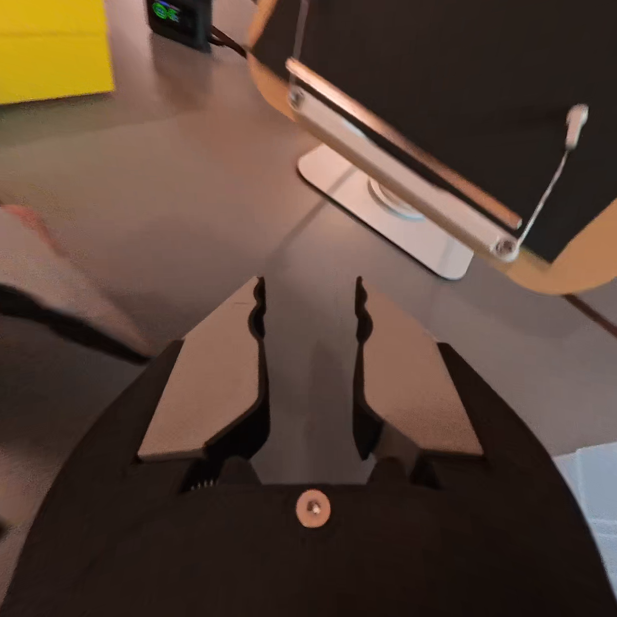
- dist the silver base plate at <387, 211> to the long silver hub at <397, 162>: 5 inches
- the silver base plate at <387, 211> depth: 13 inches
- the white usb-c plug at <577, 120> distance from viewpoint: 7 inches
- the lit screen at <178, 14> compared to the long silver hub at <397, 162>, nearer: the long silver hub
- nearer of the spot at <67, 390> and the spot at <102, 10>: the spot at <67, 390>
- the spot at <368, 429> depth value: 3 inches
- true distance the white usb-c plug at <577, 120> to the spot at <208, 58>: 17 inches
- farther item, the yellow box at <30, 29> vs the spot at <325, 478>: the yellow box at <30, 29>
